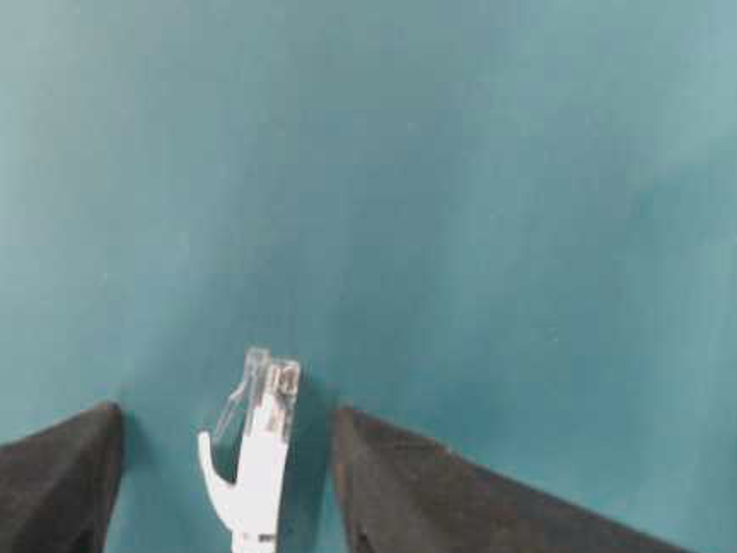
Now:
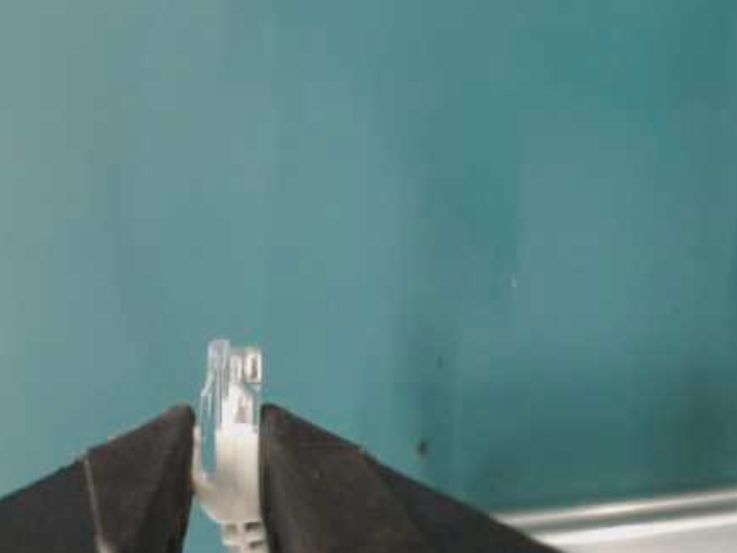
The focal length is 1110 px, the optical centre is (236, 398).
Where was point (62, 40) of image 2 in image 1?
out of view
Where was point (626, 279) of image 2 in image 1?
out of view
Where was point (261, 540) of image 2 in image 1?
moved
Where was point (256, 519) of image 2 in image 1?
moved
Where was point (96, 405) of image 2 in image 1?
out of view
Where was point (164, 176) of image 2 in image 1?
out of view
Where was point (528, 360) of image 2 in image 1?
out of view
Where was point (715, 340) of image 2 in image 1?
out of view
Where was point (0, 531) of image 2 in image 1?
on the gripper
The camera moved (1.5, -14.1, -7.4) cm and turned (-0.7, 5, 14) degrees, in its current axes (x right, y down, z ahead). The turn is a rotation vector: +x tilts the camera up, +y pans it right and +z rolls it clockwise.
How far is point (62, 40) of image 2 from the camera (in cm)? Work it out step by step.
Match in image 1: out of view, so can't triangulate
Estimated depth ≈ 23.0 cm
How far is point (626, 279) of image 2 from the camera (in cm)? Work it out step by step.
Match in image 1: out of view, so can't triangulate
Estimated depth ≈ 24.5 cm
